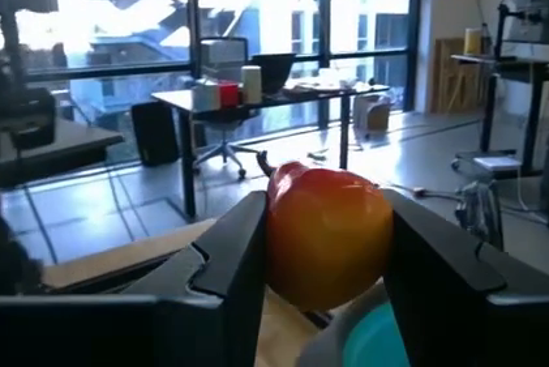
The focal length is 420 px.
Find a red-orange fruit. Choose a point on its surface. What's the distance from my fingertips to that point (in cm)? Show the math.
Where the fingertips would meet: pixel (328, 203), depth ≈ 10.9 cm
Red-orange fruit: pixel (329, 230), depth ≈ 8.4 cm
Ahead = object depth - fingertip depth = 8.4 - 10.9 = -2.5 cm
Right of the fingertips ≈ -0.2 cm
Down from the fingertips ≈ 0.1 cm
Total distance = √(ahead² + right² + down²) = √((-2.5)² + (-0.2)² + 0.1²) = 2.5 cm
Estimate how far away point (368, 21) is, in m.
5.003
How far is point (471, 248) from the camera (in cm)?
7.2
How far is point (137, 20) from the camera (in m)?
3.722
